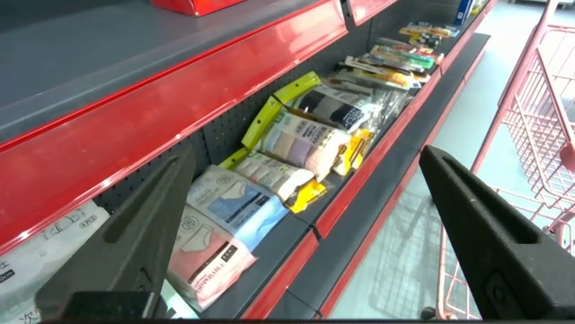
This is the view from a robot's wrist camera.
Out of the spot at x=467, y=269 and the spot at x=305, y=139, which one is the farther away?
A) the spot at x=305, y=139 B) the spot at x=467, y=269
A
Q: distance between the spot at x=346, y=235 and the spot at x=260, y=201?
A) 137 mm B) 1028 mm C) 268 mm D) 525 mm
D
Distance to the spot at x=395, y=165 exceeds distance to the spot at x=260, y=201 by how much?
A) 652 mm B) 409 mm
A
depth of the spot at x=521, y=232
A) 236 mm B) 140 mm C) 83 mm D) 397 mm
C
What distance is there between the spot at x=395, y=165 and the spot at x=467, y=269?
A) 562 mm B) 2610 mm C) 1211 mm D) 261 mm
C
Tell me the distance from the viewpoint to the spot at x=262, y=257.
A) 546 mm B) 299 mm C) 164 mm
A
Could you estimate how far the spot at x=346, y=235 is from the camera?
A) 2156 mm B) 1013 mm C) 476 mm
B
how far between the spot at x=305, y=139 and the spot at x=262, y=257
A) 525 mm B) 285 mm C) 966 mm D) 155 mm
B
